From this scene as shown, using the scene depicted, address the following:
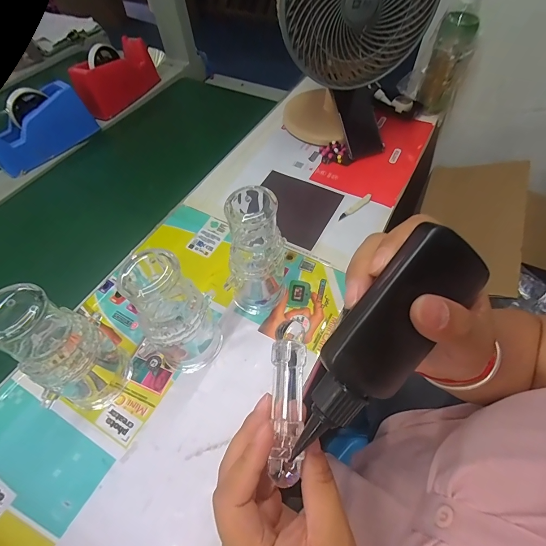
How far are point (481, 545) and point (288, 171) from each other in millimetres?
547

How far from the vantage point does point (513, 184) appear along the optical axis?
0.61 metres

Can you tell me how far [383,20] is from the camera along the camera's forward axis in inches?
18.02

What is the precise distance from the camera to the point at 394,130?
0.68 m

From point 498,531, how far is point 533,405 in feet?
0.31

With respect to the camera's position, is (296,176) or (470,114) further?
(470,114)

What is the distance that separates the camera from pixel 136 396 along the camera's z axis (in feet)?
1.26

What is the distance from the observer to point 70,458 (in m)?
0.35

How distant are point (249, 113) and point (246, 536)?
36.33 inches

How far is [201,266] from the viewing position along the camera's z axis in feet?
1.59

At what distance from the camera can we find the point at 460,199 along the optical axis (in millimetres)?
657

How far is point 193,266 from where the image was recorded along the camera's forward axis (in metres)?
0.48

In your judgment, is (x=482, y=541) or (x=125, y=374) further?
(x=125, y=374)

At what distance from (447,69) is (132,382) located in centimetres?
76.7

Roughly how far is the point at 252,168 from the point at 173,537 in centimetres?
53.2

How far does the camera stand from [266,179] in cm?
60.0

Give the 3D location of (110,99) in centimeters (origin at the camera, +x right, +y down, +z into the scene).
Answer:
(-36.7, -39.3, 71.6)

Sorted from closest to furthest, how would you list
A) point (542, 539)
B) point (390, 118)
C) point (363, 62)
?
point (542, 539)
point (363, 62)
point (390, 118)

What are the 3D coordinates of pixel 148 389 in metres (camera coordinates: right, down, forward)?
(-0.153, 0.143, 0.390)

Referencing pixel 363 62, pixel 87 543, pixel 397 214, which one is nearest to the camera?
pixel 87 543

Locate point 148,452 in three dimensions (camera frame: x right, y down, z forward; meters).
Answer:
(-0.138, 0.199, 0.350)

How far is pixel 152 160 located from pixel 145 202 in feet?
0.38

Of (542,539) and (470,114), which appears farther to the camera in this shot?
(470,114)
